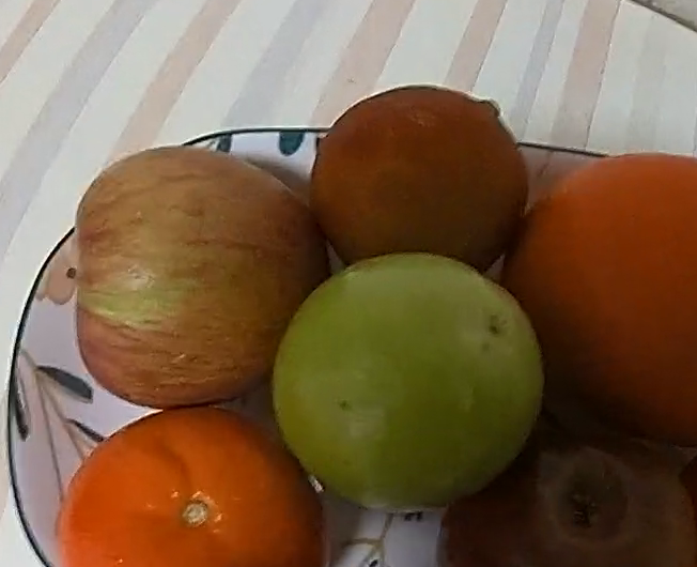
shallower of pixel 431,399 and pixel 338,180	pixel 431,399
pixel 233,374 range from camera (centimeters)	14.7
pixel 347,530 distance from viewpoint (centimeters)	17.7
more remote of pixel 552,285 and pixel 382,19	pixel 382,19
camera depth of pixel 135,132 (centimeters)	22.8
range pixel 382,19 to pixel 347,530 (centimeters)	19.2
